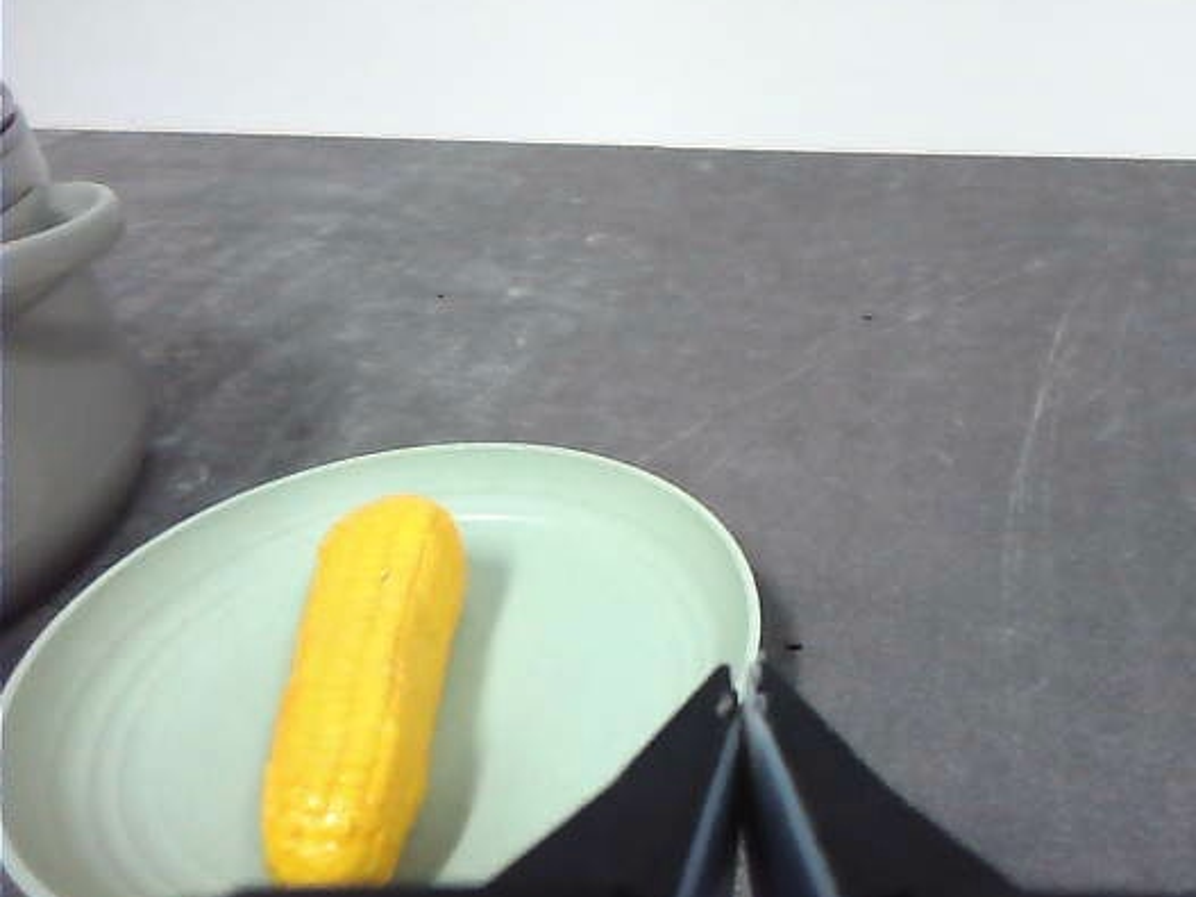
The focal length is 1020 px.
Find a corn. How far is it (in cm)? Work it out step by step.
Pixel: (346, 780)
Edges: (291, 678), (437, 707)
Apparent span = √((437 - 291)² + (707 - 678)²) = 149 px
Real span ≈ 3.6 cm
Depth = focal length · real span / apparent span = 1020 · 3.6 / 149 = 24.6 cm
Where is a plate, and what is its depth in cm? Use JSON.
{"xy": [613, 591], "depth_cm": 32.6}
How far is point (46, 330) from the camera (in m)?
0.297
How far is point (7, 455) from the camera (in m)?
0.294
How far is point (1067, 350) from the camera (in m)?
0.472
